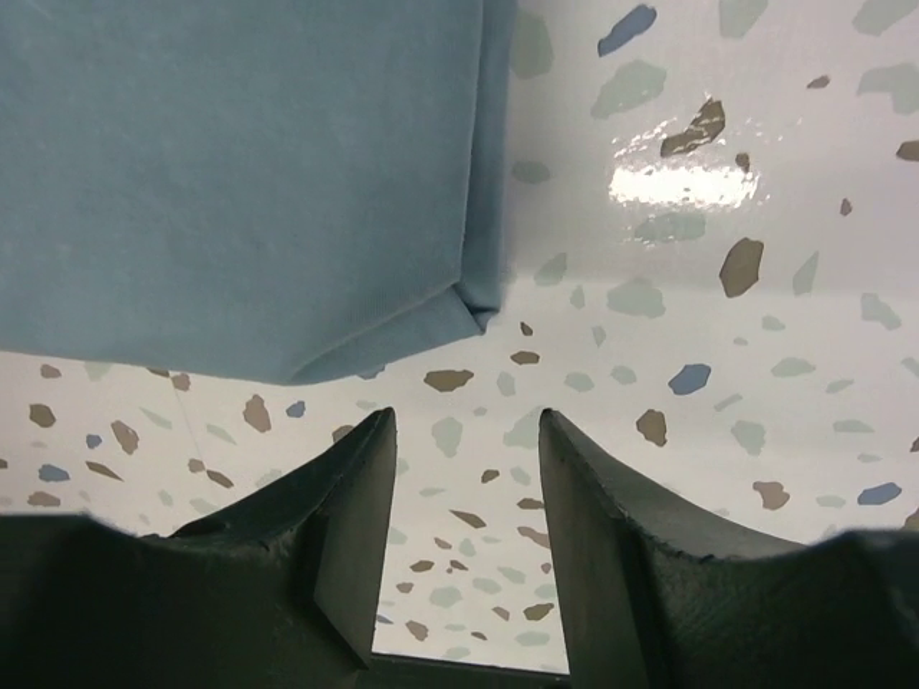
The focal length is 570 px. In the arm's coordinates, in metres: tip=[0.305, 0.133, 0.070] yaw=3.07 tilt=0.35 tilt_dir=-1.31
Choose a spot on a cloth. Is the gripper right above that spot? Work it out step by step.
Cloth: at (250, 187)
Going straight down, the gripper lands at: (486, 319)
Gap right in the image ≈ -0.060 m
Gap up in the image ≈ 0.054 m
Image right, in the arm's axes = (cos(yaw), sin(yaw)) = (cos(3.07), sin(3.07)) = (-0.997, 0.072)
Image up, in the arm's axes = (-sin(yaw), cos(yaw)) = (-0.072, -0.997)
Move = gap right * image right + gap up * image up = -0.060 * (-0.997, 0.072) + 0.054 * (-0.072, -0.997) = (0.056, -0.058) m
New position = tip + move = (0.305, 0.133) + (0.056, -0.058) = (0.361, 0.075) m
Distance to move = sqrt(0.056^2 + (-0.058)^2) = 0.081 m
Lined up (within 0.02 m)? 0.081 >= 0.02, so no
